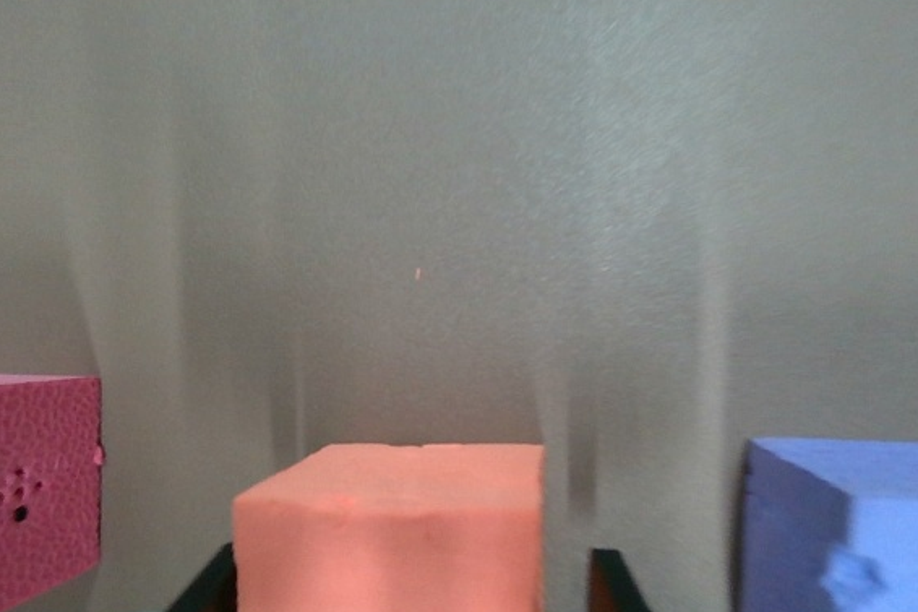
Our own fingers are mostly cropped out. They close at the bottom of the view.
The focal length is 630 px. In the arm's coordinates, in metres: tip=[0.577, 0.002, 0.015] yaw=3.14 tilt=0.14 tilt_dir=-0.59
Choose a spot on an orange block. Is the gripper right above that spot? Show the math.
Orange block: at (386, 557)
Where the gripper would land: (423, 590)
Gap right in the image: about 0.000 m
Gap up in the image: about 0.022 m
Image right, in the arm's axes = (cos(yaw), sin(yaw)) = (cos(3.14), sin(3.14)) = (-1.000, 0.002)
Image up, in the arm's axes = (-sin(yaw), cos(yaw)) = (-0.002, -1.000)
Move = gap right * image right + gap up * image up = 0.000 * (-1.000, 0.002) + 0.022 * (-0.002, -1.000) = (0.000, -0.022) m
New position = tip + move = (0.577, 0.002) + (0.000, -0.022) = (0.577, -0.020) m
Distance to move = sqrt(0.000^2 + (-0.022)^2) = 0.022 m
Lined up (within 0.02 m)? 0.022 >= 0.02, so no
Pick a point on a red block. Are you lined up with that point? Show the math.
Red block: at (20, 435)
Where the gripper would land: (423, 590)
Gap right in the image: about -0.107 m
Gap up in the image: about 0.042 m
Image right, in the arm's axes = (cos(yaw), sin(yaw)) = (cos(3.14), sin(3.14)) = (-1.000, 0.002)
Image up, in the arm's axes = (-sin(yaw), cos(yaw)) = (-0.002, -1.000)
Move = gap right * image right + gap up * image up = -0.107 * (-1.000, 0.002) + 0.042 * (-0.002, -1.000) = (0.107, -0.042) m
New position = tip + move = (0.577, 0.002) + (0.107, -0.042) = (0.684, -0.040) m
Distance to move = sqrt(0.107^2 + (-0.042)^2) = 0.115 m
Lined up (within 0.02 m)? 0.115 >= 0.02, so no
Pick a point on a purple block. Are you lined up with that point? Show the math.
Purple block: at (858, 549)
Where the gripper would land: (423, 590)
Gap right in the image: about 0.088 m
Gap up in the image: about 0.025 m
Image right, in the arm's axes = (cos(yaw), sin(yaw)) = (cos(3.14), sin(3.14)) = (-1.000, 0.002)
Image up, in the arm's axes = (-sin(yaw), cos(yaw)) = (-0.002, -1.000)
Move = gap right * image right + gap up * image up = 0.088 * (-1.000, 0.002) + 0.025 * (-0.002, -1.000) = (-0.088, -0.025) m
New position = tip + move = (0.577, 0.002) + (-0.088, -0.025) = (0.489, -0.023) m
Distance to move = sqrt((-0.088)^2 + (-0.025)^2) = 0.091 m
Lined up (within 0.02 m)? 0.091 >= 0.02, so no
